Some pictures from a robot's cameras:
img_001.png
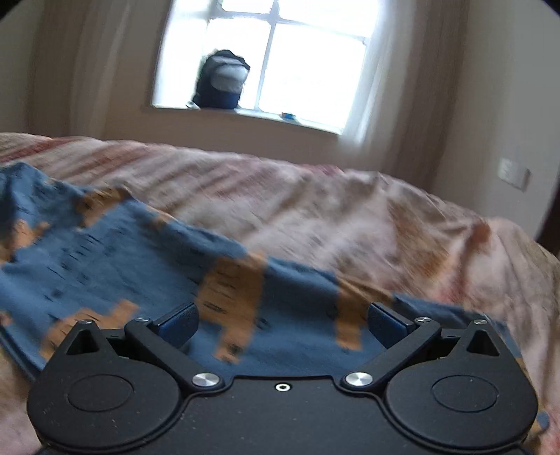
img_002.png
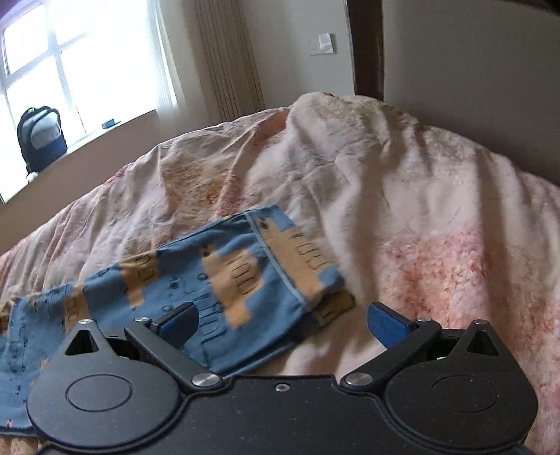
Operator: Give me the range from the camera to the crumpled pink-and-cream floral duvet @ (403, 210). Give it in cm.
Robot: 26.3 cm
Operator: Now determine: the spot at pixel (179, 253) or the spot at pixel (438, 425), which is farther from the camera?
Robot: The spot at pixel (179, 253)
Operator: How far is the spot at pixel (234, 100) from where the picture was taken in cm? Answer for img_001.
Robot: 153.1 cm
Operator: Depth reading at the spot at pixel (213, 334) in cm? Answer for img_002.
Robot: 17.6 cm
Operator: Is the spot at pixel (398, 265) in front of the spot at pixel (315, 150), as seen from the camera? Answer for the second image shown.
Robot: Yes
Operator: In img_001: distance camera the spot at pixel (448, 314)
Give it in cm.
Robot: 17.6 cm
